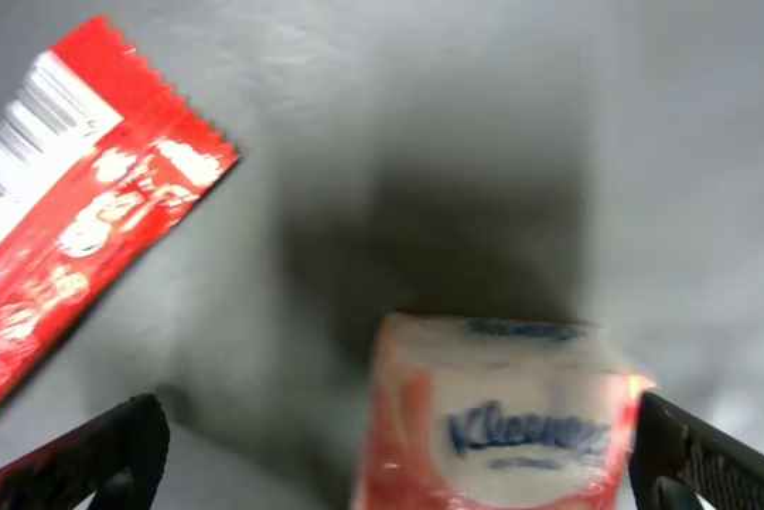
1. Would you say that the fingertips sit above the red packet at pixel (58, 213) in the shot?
no
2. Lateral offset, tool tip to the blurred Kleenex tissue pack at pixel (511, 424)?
right 19 mm
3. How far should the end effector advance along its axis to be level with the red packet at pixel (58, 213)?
8 mm
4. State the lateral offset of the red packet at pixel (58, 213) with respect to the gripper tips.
left 62 mm
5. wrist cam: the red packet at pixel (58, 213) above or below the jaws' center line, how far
up 42 mm
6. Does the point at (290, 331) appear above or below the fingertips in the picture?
above
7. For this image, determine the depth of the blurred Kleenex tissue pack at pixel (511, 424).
74 mm
